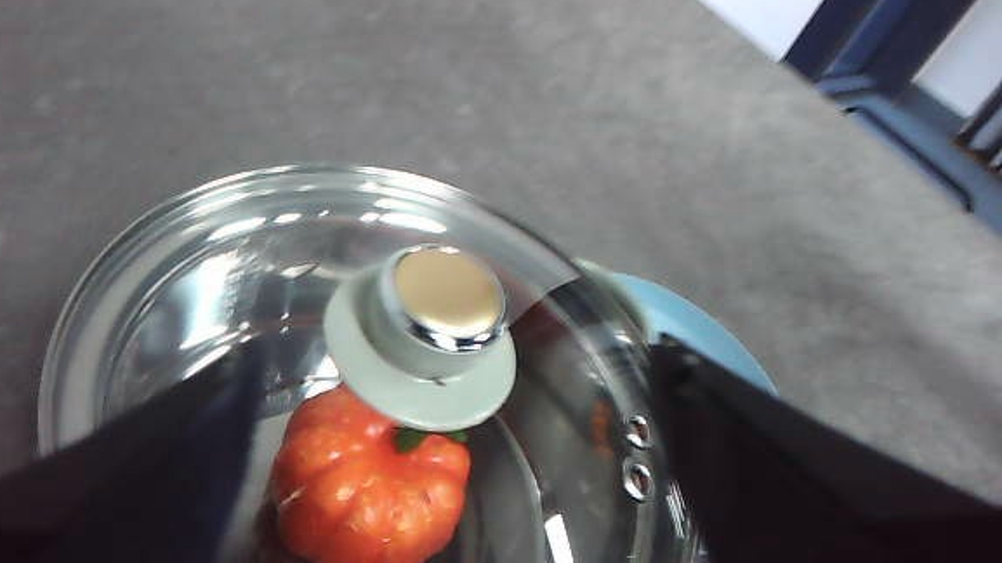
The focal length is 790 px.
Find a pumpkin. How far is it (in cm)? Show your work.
Location: (370, 487)
Edge pixels: (279, 454), (450, 536)
Size in the image = √((450 - 279)² + (536 - 454)²) = 190 px
Actual size ≈ 7.5 cm
Depth = focal length × actual size / size in the image = 790 × 7.5 / 190 = 31.2 cm
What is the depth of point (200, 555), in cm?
10.7
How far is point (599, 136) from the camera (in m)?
0.76
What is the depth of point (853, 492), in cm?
8.1
